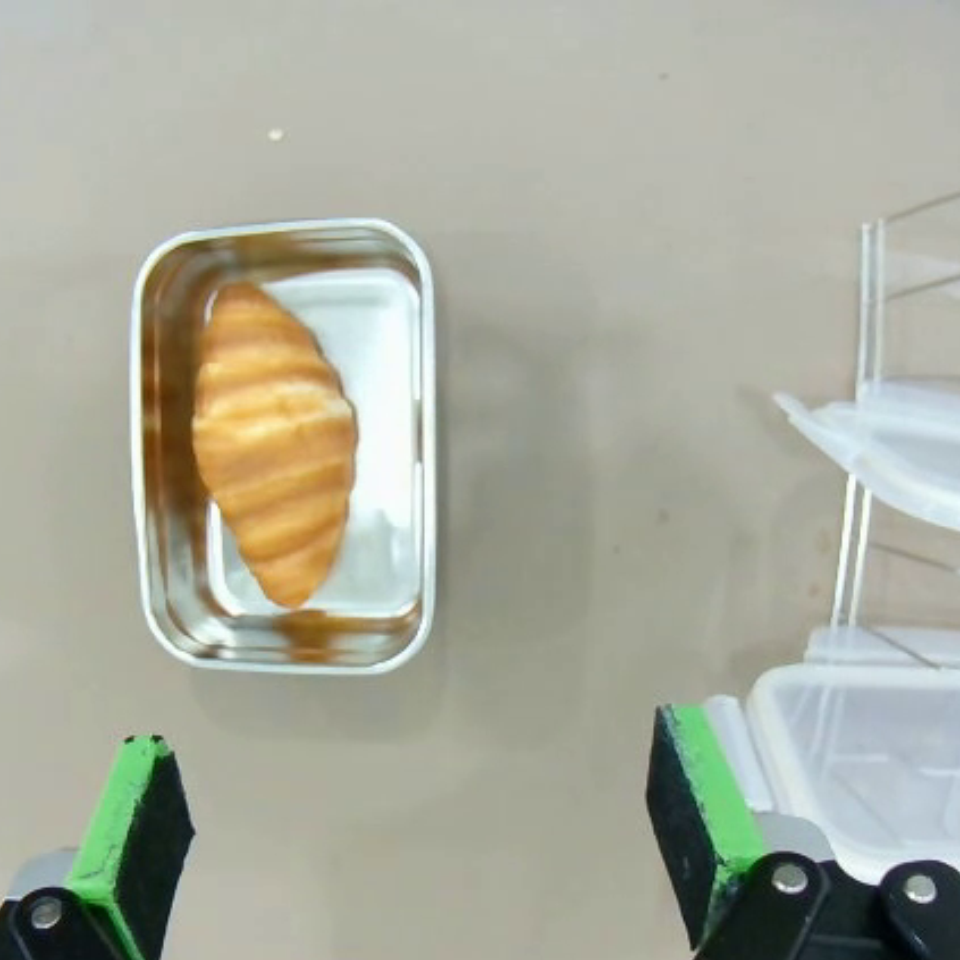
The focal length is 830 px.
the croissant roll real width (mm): 70
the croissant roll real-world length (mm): 135
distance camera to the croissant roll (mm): 336
